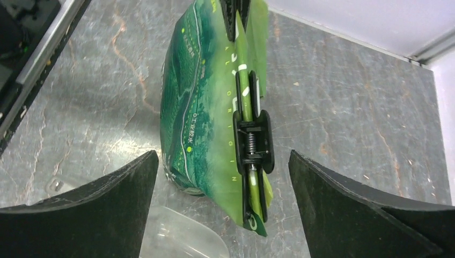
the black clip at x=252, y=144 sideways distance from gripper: Right: 1.8 cm
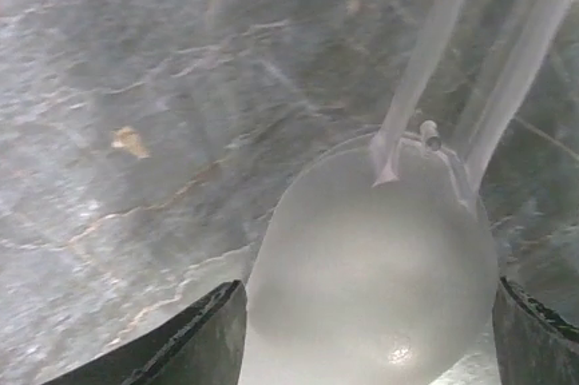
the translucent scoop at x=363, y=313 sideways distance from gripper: Left: 0.2 cm
